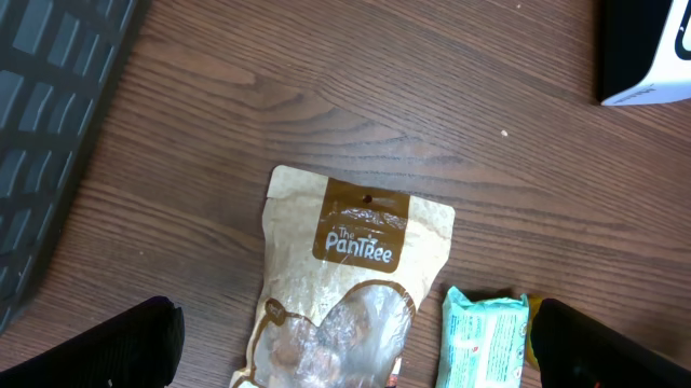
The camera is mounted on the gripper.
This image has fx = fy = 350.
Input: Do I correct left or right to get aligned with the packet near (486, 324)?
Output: right
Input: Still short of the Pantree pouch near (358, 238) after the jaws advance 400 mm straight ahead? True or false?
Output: false
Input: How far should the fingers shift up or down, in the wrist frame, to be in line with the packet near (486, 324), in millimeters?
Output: 152 mm down
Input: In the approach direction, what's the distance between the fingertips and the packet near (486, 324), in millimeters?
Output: about 142 mm
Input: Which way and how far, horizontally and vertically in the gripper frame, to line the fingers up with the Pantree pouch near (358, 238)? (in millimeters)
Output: 10 mm to the right, 77 mm down
